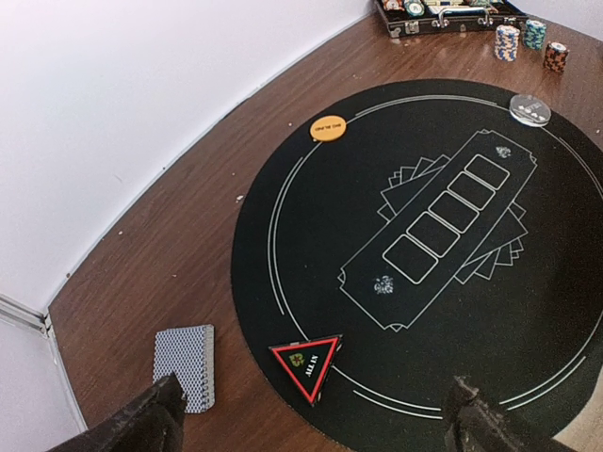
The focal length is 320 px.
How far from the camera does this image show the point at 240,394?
268 millimetres

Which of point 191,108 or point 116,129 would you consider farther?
point 191,108

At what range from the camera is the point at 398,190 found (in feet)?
1.10

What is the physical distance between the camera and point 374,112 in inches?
16.13

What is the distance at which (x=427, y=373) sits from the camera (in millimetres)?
235

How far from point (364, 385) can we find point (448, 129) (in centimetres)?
31.3

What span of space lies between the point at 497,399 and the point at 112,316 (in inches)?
17.45

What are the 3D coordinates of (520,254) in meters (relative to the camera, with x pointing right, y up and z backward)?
(0.203, -0.018, -0.259)

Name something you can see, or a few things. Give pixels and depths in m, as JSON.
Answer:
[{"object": "red triangle marker", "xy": [306, 363], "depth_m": 0.265}, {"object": "dark disc", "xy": [529, 109], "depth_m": 0.338}]

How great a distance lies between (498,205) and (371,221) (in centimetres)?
13.9

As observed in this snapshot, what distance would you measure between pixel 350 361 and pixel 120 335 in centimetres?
28.6

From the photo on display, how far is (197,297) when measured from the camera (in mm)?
336

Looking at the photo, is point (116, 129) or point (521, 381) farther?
point (116, 129)

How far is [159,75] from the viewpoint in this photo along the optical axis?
0.42 m

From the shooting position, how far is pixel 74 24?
0.28 meters

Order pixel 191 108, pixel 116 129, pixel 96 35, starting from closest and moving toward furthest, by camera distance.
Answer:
pixel 96 35, pixel 116 129, pixel 191 108

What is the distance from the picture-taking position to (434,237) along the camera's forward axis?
29.5cm

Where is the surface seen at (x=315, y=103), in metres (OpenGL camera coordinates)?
(0.008, 0.203, -0.459)
